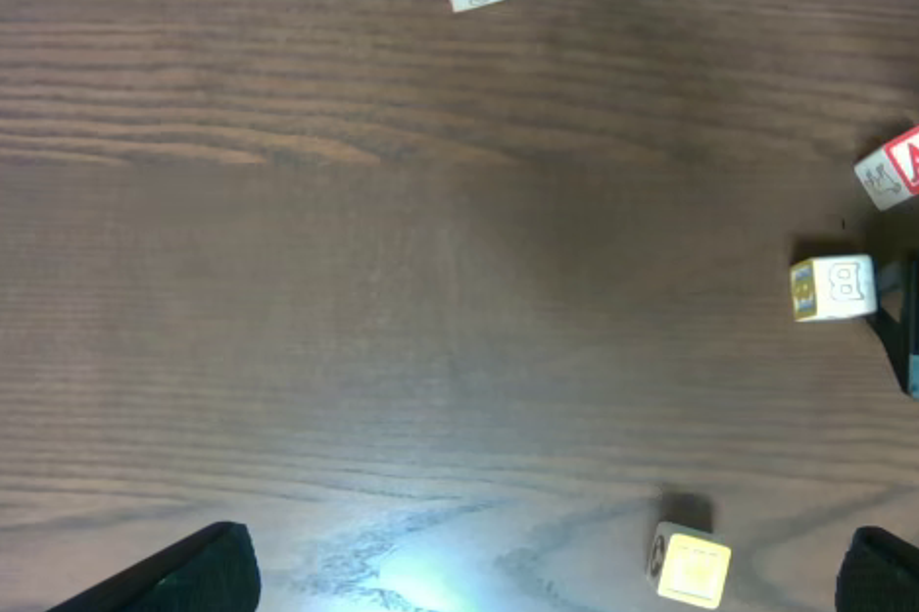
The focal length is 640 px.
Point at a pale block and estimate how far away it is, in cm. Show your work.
Pixel: (690, 558)
Edges: (651, 556), (726, 575)
Size in the image = sqrt((726 - 651)**2 + (575 - 556)**2) = 77 px
True size ~ 3.6 cm
Distance = focal length * true size / size in the image = 640 * 3.6 / 77 = 29.9 cm
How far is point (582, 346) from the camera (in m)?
0.341
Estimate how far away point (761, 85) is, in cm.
35.8
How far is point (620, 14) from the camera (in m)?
0.359
